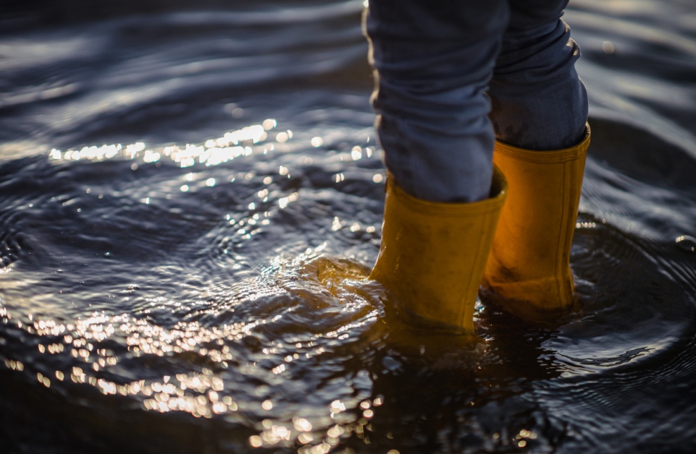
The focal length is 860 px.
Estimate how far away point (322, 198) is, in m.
1.193
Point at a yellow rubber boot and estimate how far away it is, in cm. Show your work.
Pixel: (535, 229)
Endpoints: (524, 316), (546, 152)
Size in the image = √((546 - 524)² + (316 - 152)²) = 165 px
Actual size ≈ 18.0 cm
Distance = focal length · actual size / size in the image = 860 · 18.0 / 165 = 93.8 cm
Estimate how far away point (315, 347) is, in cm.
87.9
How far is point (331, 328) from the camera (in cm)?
90.0
